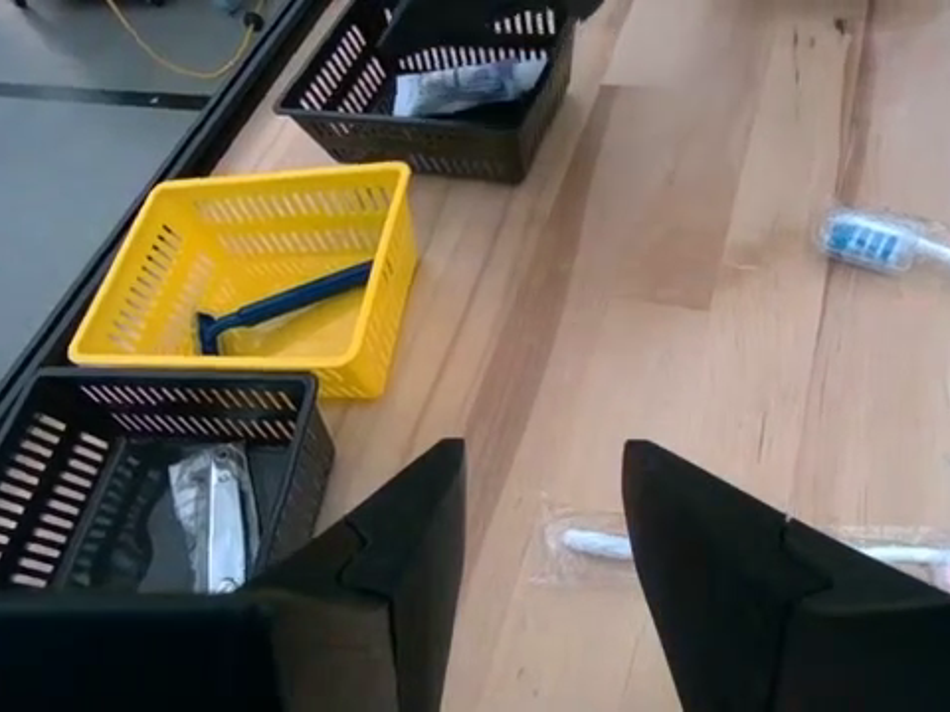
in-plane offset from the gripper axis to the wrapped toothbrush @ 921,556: right: 13.9 cm / down: 8.3 cm
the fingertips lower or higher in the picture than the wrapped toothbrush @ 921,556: higher
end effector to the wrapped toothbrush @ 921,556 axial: 8.8 cm
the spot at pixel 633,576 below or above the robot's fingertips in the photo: below
